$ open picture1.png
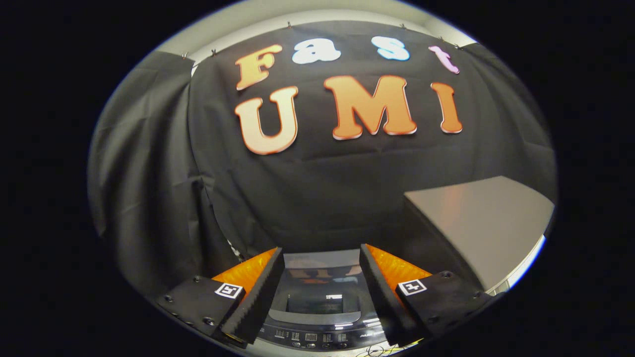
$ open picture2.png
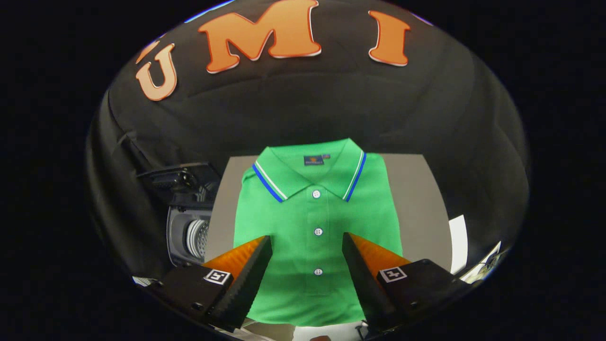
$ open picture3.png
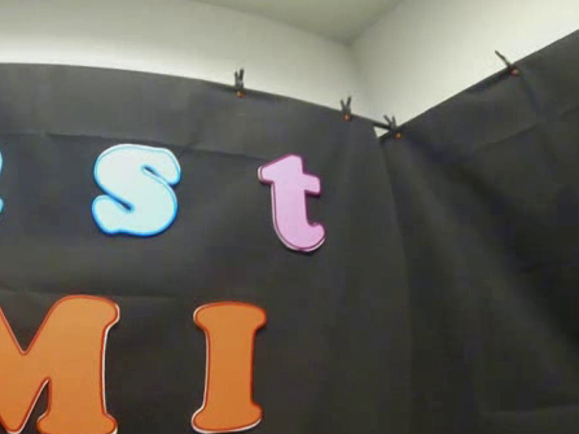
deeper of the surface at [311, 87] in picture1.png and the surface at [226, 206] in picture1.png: The surface at [226, 206] in picture1.png
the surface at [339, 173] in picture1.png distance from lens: 67.1 centimetres
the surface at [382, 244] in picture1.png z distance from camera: 74.2 centimetres
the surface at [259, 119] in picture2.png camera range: 58.3 centimetres
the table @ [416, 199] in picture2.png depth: 22.5 centimetres
